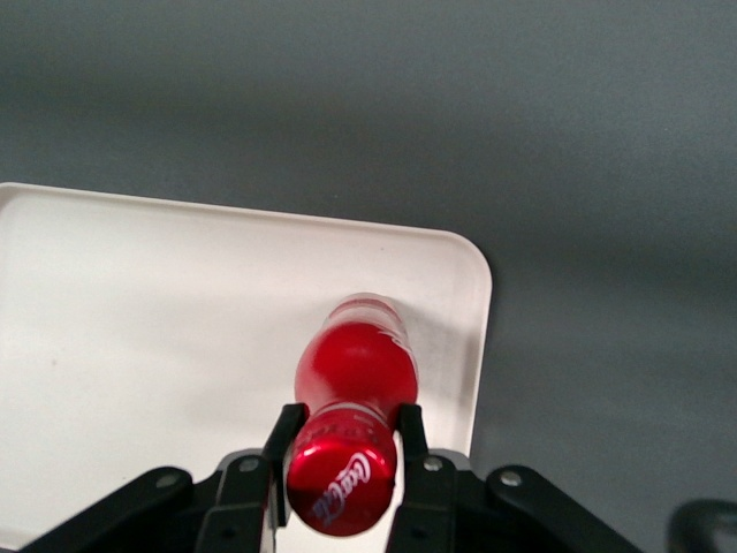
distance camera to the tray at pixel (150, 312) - 0.311 meters
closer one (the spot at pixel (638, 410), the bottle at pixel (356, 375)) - the bottle at pixel (356, 375)
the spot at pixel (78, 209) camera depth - 0.315 meters
